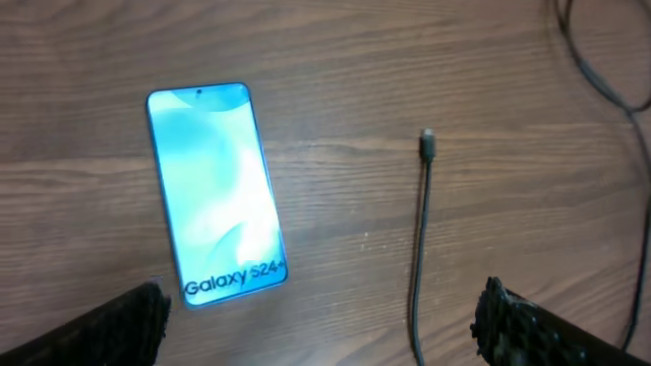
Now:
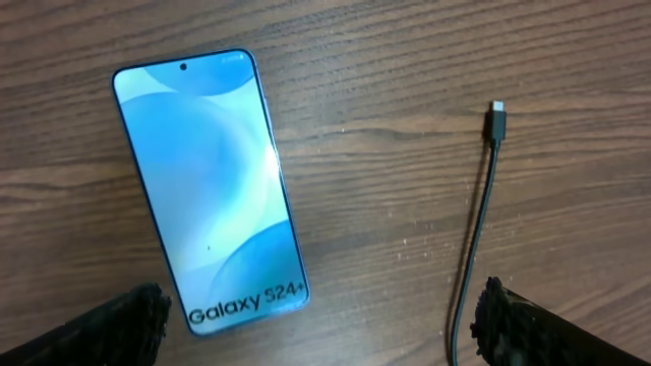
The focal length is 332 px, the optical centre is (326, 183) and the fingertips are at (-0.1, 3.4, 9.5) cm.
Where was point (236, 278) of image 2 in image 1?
[227, 255]
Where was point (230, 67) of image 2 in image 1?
[232, 94]
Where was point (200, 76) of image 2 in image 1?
[211, 99]
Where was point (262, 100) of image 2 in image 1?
[255, 119]
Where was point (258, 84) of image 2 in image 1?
[252, 108]
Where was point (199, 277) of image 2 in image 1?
[197, 253]
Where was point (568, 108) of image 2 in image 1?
[481, 137]
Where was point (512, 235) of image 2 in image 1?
[453, 234]
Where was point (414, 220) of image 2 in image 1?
[373, 217]
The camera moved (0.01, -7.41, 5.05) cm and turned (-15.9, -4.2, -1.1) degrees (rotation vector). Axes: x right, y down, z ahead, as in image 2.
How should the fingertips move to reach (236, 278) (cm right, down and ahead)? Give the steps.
Same point in image 1: (227, 255)
Lens distortion: small
Without the rotation = (227, 255) rotated by (15.9, 4.2, 1.1) degrees = (254, 160)
Shift in y = 160 - 278 = -118 px
Pixels from centre = 160 - 183 = -23 px
Depth = (focal length * move down - pixels from centre * move ahead) / shift = (332 * (-7.41) - (-23) * 5.05) / (-118) = (-2460.12 - (-116.15)) / (-118) = -2343.97 / (-118) = 19.9 cm
Right of the camera = (x - centre x) * depth / focal length = (236 - 326) * 19.9 / 332 = -5.4 cm
Down from the camera = (y - centre y) * depth / focal length = (278 - 183) * 19.9 / 332 = 5.7 cm
Offset = (right, down, depth) - fingertips = (-5.4, 5.7, 19.9) - (-0.1, 3.4, 9.5) = (-5.3, 2.3, 10.4) cm
Between the fingers? no
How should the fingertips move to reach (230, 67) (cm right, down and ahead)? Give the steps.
Same point in image 1: (232, 94)
Lens distortion: small
Without the rotation = (232, 94) rotated by (15.9, 4.2, 1.1) degrees = (251, -15)
Shift in y = -15 - 67 = -82 px
Pixels from centre = -15 - 183 = -198 px
Depth = (focal length * move down - pixels from centre * move ahead) / shift = (332 * (-7.41) - (-198) * 5.05) / (-82) = (-2460.12 - (-999.9)) / (-82) = -1460.22 / (-82) = 17.8 cm
Right of the camera = (x - centre x) * depth / focal length = (230 - 326) * 17.8 / 332 = -5.1 cm
Down from the camera = (y - centre y) * depth / focal length = (67 - 183) * 17.8 / 332 = -6.2 cm
Offset = (right, down, depth) - fingertips = (-5.1, -6.2, 17.8) - (-0.1, 3.4, 9.5) = (-5.0, -9.6, 8.3) cm
Between the fingers? no
